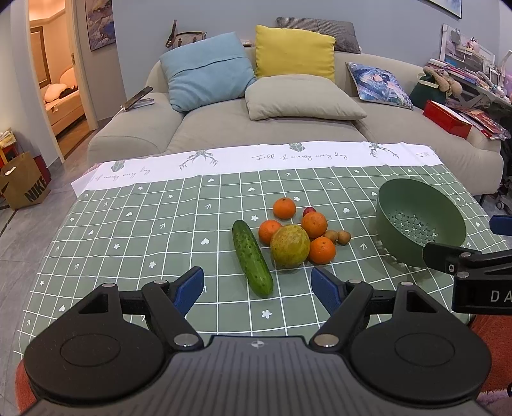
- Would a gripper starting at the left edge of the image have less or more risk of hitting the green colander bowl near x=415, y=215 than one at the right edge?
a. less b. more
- a
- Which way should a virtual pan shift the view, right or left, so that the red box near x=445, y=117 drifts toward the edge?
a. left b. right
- a
